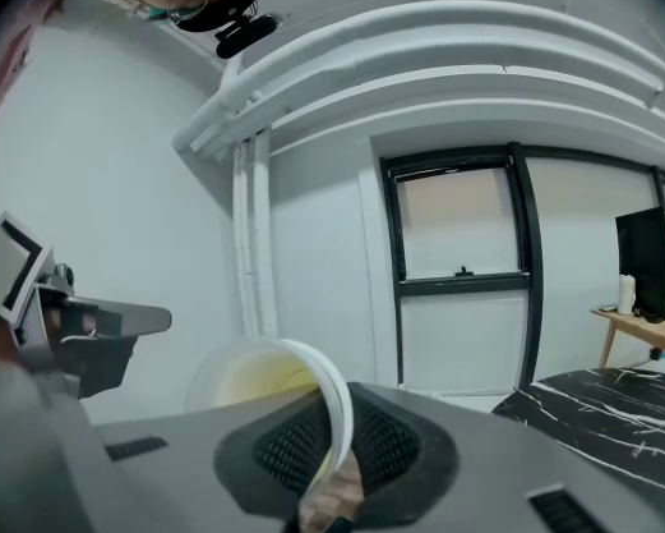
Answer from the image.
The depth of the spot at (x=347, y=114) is 105.9 cm.
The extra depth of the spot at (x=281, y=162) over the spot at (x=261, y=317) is 23.1 cm.
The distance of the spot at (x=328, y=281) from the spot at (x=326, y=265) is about 9.7 cm.
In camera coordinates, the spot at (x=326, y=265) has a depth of 110.9 cm.
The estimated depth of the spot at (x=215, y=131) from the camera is 104.7 cm.
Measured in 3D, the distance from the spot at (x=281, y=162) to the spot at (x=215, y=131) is 50.2 cm.
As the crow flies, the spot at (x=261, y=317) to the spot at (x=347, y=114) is 133.1 cm.
